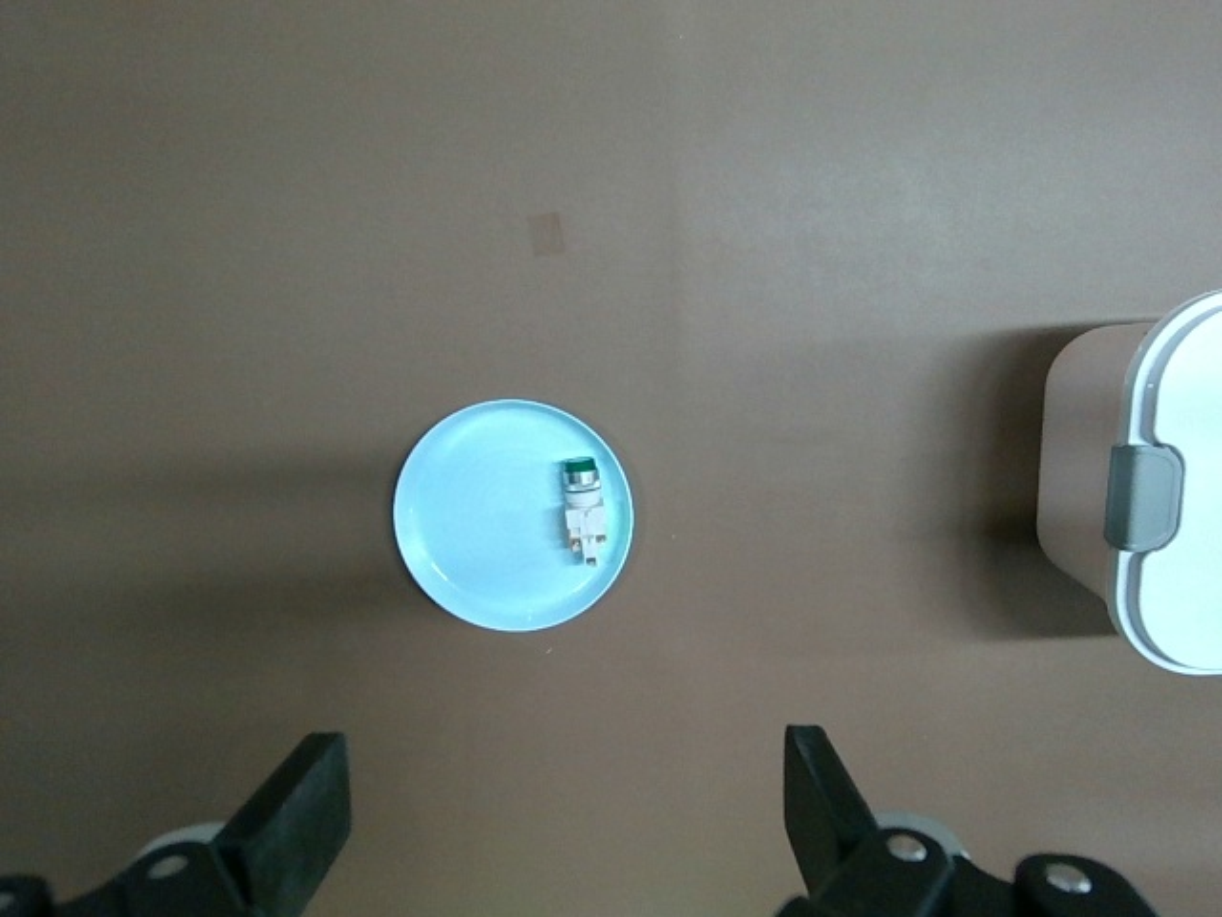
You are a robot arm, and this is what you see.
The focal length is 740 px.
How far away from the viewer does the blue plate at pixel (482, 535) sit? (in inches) About 23.0 in.
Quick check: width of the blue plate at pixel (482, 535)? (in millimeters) About 185 mm.
